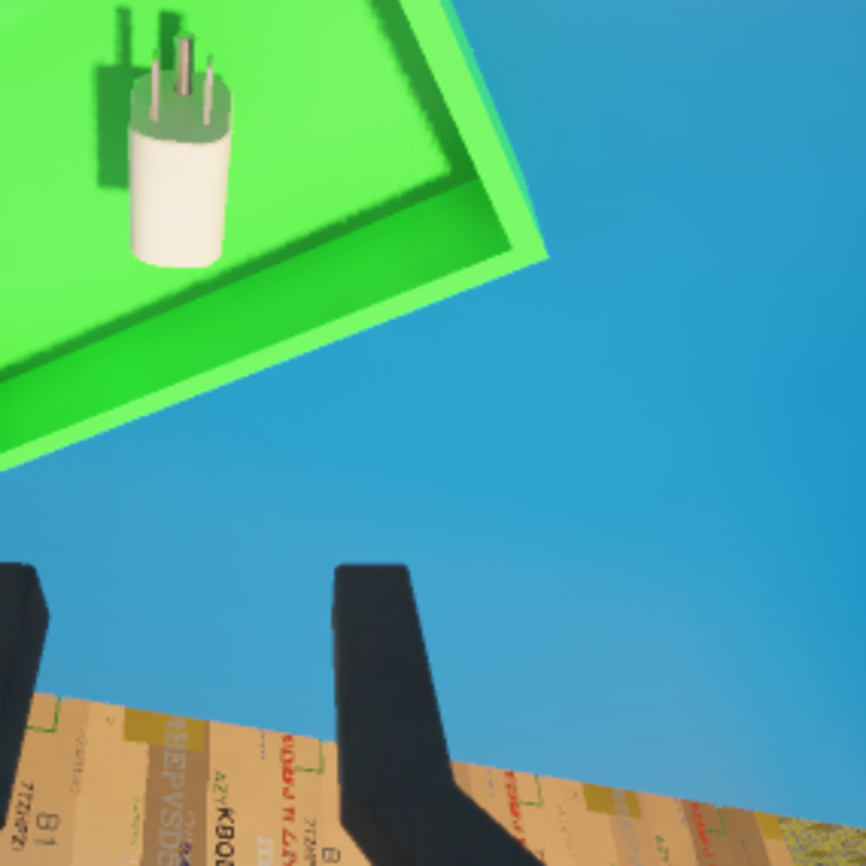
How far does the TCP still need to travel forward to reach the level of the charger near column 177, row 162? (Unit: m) Around 0.151 metres forward.
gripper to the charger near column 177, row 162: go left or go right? That's left.
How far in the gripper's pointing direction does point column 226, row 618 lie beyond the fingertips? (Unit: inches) Approx. 8.3 inches.
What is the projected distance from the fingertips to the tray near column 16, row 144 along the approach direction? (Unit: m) The tray near column 16, row 144: 0.185 metres.
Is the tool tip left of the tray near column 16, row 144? no
